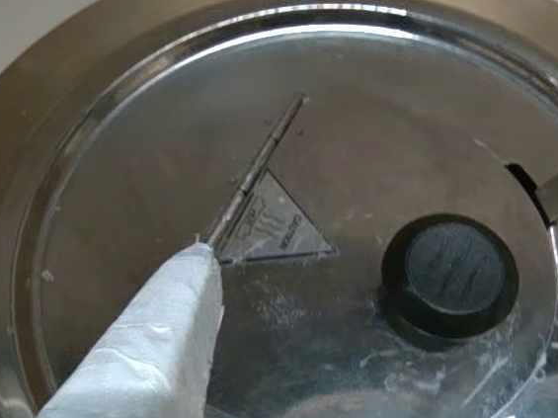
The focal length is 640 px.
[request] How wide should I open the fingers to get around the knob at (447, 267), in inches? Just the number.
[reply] 1.7
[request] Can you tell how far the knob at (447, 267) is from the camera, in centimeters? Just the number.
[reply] 19.7
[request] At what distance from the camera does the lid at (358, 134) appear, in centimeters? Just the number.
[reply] 24.1
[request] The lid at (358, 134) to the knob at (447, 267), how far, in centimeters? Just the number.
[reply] 7.3
